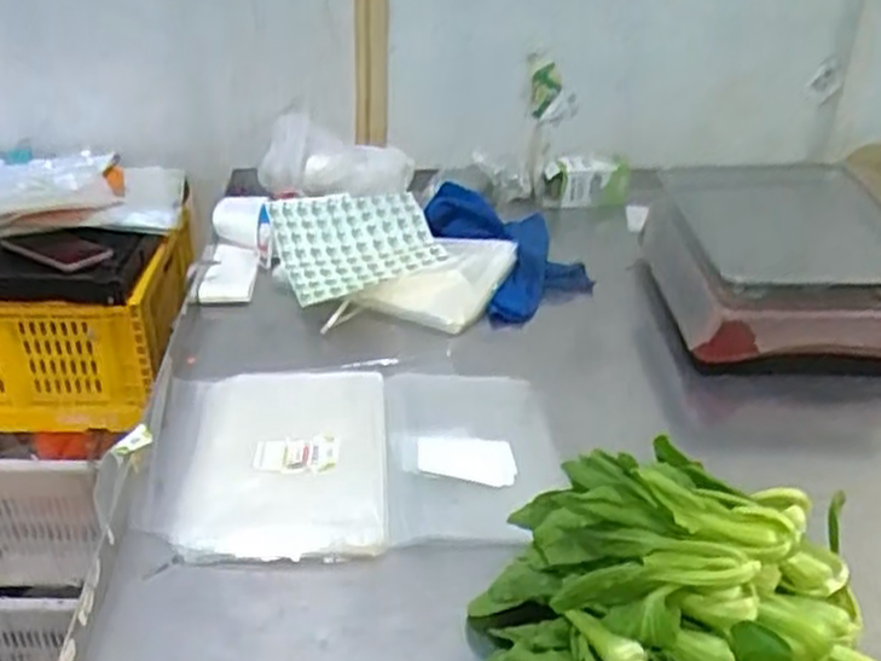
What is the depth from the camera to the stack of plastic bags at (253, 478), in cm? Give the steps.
Opposite edges: (151, 470), (386, 468)
Physical size across the view: about 22.7 cm
Apparent size = sqrt((386 - 151)^2 + (470 - 468)^2) = 235 px
Focal length: about 920 px
Distance = focal length * physical size / apparent size = 920 * 22.7 / 235 = 88.9 cm
